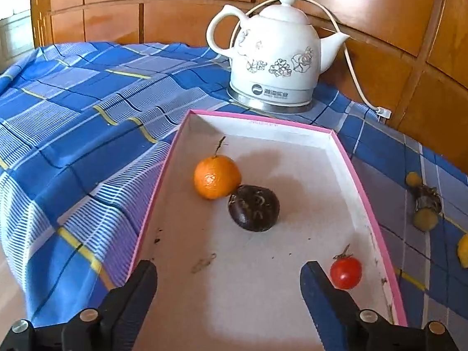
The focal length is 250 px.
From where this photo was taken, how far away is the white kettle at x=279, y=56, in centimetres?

32.2

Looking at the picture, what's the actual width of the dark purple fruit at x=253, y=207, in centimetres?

4.2

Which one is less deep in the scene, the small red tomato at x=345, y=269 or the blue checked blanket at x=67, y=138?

small red tomato

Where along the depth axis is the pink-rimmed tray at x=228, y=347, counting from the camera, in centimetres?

14.2

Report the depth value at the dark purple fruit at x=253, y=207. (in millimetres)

197

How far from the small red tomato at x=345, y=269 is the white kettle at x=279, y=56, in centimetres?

29.9

